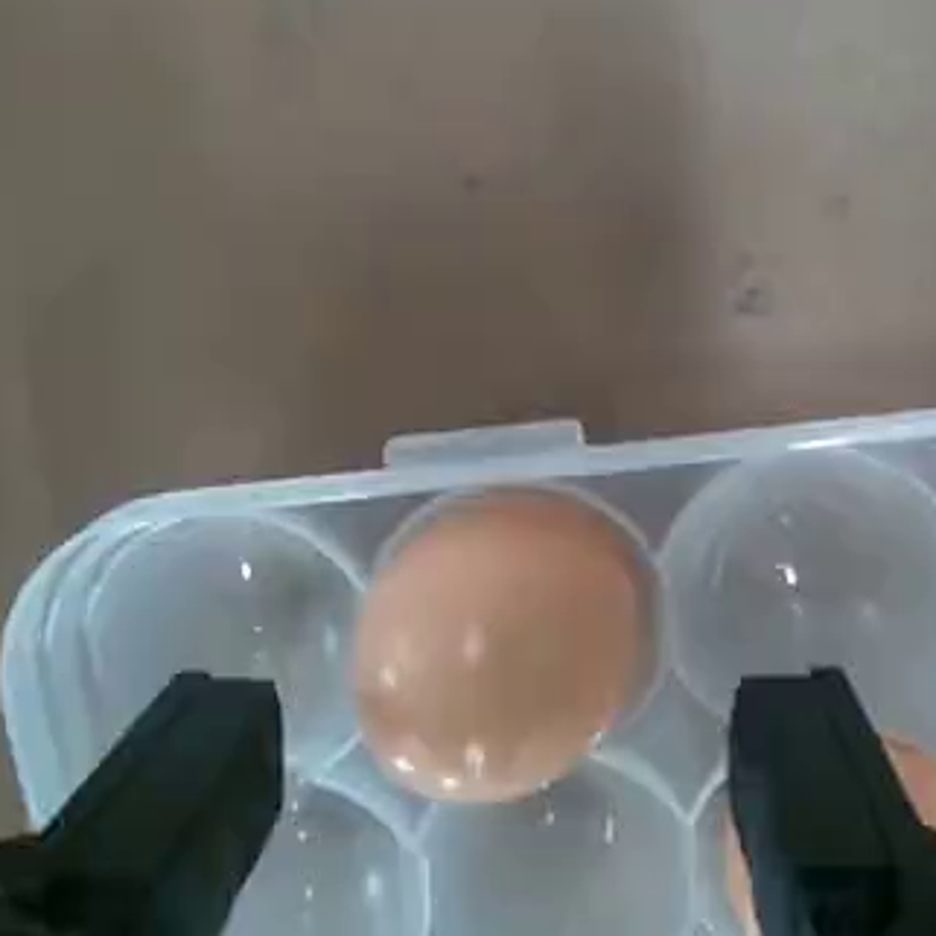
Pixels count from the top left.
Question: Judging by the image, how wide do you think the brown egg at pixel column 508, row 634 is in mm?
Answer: approx. 42 millimetres

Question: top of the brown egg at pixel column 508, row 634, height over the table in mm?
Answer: approx. 56 millimetres

